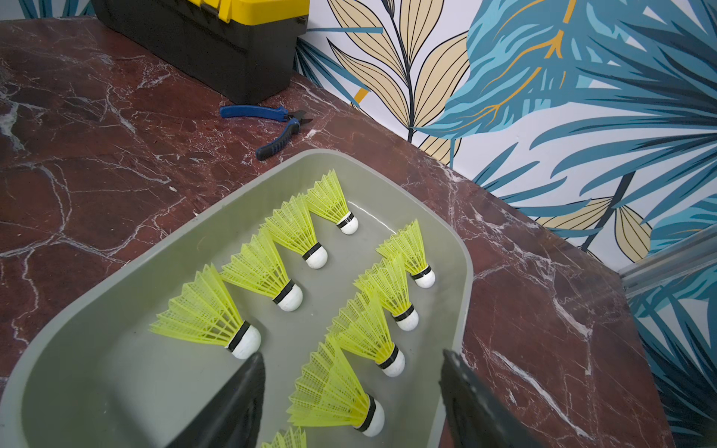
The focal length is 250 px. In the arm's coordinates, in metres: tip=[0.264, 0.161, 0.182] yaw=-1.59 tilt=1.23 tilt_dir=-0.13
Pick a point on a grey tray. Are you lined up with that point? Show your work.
Grey tray: at (108, 385)
Going straight down, the gripper lands at: (296, 418)
Offset right in the picture ≈ -0.140 m
Offset up in the picture ≈ 0.015 m
Picture right, in the arm's axes = (cos(yaw), sin(yaw)) = (cos(-1.59), sin(-1.59)) = (-0.019, -1.000)
Picture up, in the arm's axes = (-sin(yaw), cos(yaw)) = (1.000, -0.019)
Move = offset right * picture right + offset up * picture up = -0.140 * (-0.019, -1.000) + 0.015 * (1.000, -0.019) = (0.018, 0.140) m
New position = tip + move = (0.264, 0.161) + (0.018, 0.140) = (0.282, 0.301) m
Length of the move = sqrt(0.018^2 + 0.140^2) = 0.141 m
Lined up (within 0.02 m)? 0.141 >= 0.02, so no
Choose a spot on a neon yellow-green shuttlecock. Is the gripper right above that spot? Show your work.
Neon yellow-green shuttlecock: at (359, 332)
Going straight down, the gripper lands at: (296, 418)
Offset right in the picture ≈ 0.045 m
Offset up in the picture ≈ 0.060 m
Picture right, in the arm's axes = (cos(yaw), sin(yaw)) = (cos(-1.59), sin(-1.59)) = (-0.019, -1.000)
Picture up, in the arm's axes = (-sin(yaw), cos(yaw)) = (1.000, -0.019)
Move = offset right * picture right + offset up * picture up = 0.045 * (-0.019, -1.000) + 0.060 * (1.000, -0.019) = (0.059, -0.046) m
New position = tip + move = (0.264, 0.161) + (0.059, -0.046) = (0.323, 0.115) m
Length of the move = sqrt(0.059^2 + (-0.046)^2) = 0.075 m
Lined up (within 0.02 m)? 0.075 >= 0.02, so no
